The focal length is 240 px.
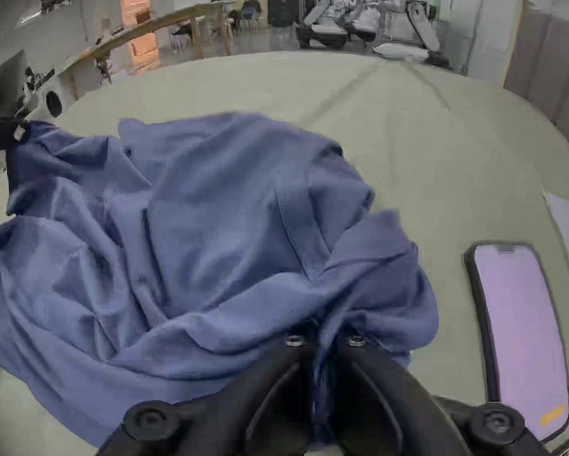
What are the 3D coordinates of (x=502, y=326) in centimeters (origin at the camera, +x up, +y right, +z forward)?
(-6.5, 13.5, 9.6)

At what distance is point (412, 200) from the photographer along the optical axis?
0.573 ft

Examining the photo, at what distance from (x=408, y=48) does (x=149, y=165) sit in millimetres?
2228

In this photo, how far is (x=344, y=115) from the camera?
0.904ft

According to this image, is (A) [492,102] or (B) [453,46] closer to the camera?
(A) [492,102]

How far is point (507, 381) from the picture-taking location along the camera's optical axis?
0.245ft

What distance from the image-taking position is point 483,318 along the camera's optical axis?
10.5 centimetres

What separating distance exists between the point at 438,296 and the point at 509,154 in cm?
26.4

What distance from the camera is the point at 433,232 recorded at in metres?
0.153

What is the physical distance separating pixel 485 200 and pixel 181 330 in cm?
26.1

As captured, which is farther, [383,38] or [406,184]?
[383,38]

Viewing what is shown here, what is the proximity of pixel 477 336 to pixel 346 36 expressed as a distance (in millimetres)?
3697

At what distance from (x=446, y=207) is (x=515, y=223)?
0.257ft

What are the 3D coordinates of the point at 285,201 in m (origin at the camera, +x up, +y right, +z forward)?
(0.015, 0.000, 0.137)

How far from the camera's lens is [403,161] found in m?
0.208

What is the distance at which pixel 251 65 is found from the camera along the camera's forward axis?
519 mm

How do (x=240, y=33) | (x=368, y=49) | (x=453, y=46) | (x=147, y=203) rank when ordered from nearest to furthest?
(x=147, y=203) < (x=453, y=46) < (x=368, y=49) < (x=240, y=33)

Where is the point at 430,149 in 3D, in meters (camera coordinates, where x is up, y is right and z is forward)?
(0.089, 0.160, 0.219)

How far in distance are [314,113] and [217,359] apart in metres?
0.290

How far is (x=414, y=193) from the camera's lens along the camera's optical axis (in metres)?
0.180

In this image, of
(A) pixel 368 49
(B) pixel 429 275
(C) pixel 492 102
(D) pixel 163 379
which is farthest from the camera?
(A) pixel 368 49

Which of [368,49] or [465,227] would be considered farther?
[368,49]

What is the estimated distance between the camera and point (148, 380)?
0.097 metres
